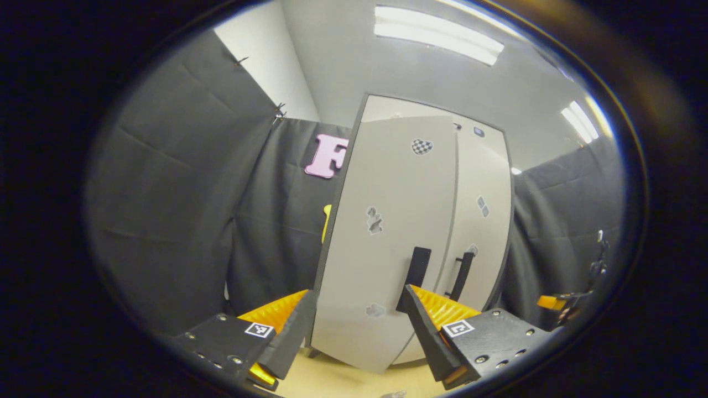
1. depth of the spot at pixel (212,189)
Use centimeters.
~64.6cm
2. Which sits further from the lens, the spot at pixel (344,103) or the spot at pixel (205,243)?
the spot at pixel (344,103)
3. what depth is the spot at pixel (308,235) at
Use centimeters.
~87.9cm
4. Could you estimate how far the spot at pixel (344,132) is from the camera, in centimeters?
~104.8cm
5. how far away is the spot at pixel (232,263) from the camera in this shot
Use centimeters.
~73.6cm
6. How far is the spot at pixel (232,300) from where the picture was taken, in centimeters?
~68.7cm
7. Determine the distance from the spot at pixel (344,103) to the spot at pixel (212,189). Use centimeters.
~189.8cm
